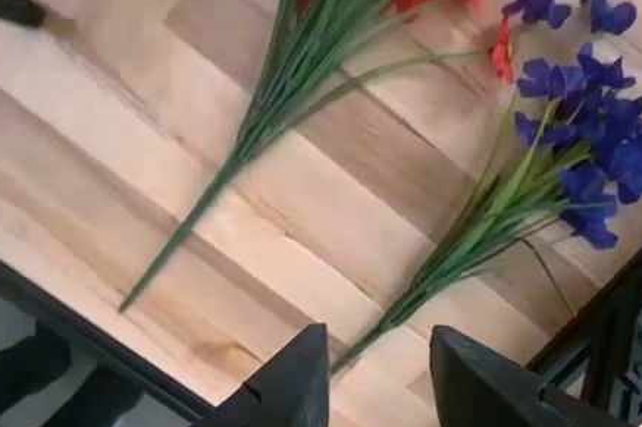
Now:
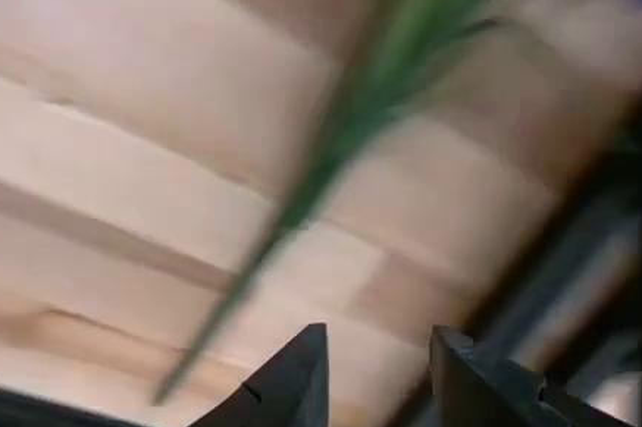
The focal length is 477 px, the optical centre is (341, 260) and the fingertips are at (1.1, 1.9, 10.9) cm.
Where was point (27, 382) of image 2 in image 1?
[200, 387]
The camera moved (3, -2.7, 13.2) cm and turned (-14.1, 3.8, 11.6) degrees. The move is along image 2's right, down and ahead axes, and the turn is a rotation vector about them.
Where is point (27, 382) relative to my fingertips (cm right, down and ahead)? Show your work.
In image 1: (200, 387)
Lens distortion: small
Without the rotation = (200, 387) rotated by (14.1, -3.8, -11.6) degrees = (188, 297)
Parallax in x = 188 - 27 = 161 px
Pixels from centre = 188 - 341 = -153 px
Depth = (focal length * move right - pixels from centre * move ahead) / parallax = (477 * 3 - (-153) * 13.2) / 161 = (1431 - (-2019.6)) / 161 = 3450.6 / 161 = 21.4 cm
Right of the camera ≈ -14.3 cm
Down from the camera ≈ 5.5 cm
Offset = (right, down, depth) - fingertips = (-14.3, 5.5, 21.4) - (1.1, 1.9, 10.9) = (-15.4, 3.6, 10.5) cm
If I closed now, would that point be between the fingertips? no
